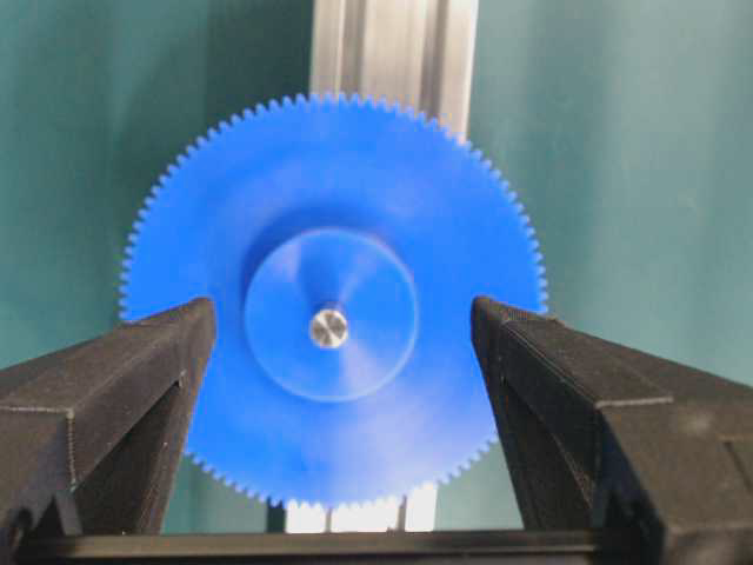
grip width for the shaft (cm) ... 1.1
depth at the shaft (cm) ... 23.8
